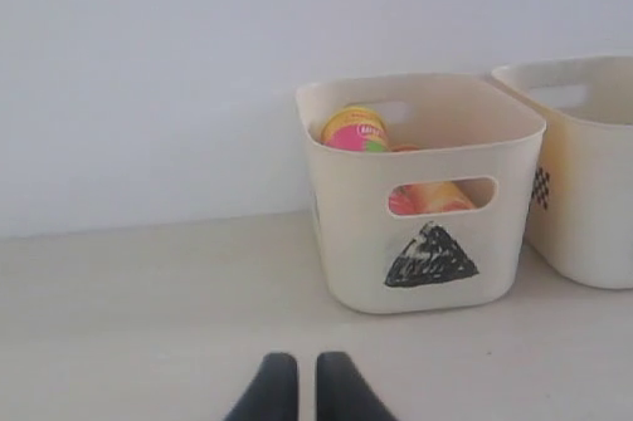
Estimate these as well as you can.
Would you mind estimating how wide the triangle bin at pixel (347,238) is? around 16.1 centimeters
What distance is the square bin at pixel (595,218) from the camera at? around 48.1 centimeters
